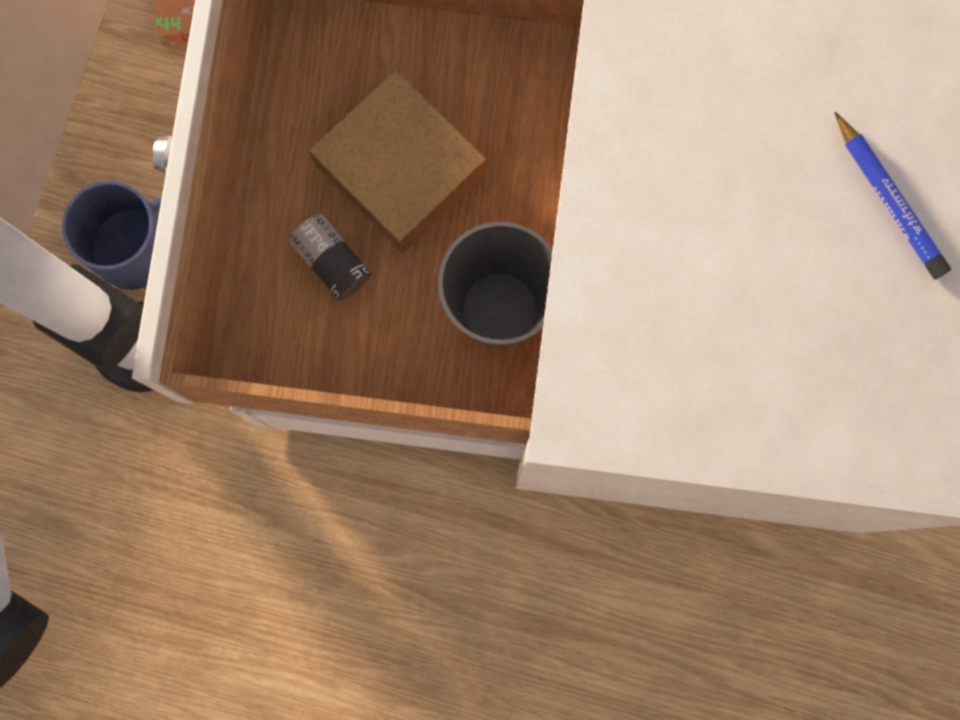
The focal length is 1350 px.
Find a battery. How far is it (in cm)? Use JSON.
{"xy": [329, 257], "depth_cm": 102.8}
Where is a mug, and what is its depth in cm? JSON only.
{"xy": [113, 232], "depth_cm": 124.1}
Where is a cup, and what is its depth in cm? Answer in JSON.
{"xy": [497, 283], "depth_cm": 105.4}
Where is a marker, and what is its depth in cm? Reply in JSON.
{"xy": [893, 200], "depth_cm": 89.7}
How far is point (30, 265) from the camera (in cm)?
85.8
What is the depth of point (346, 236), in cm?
106.5
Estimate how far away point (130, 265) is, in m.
1.158
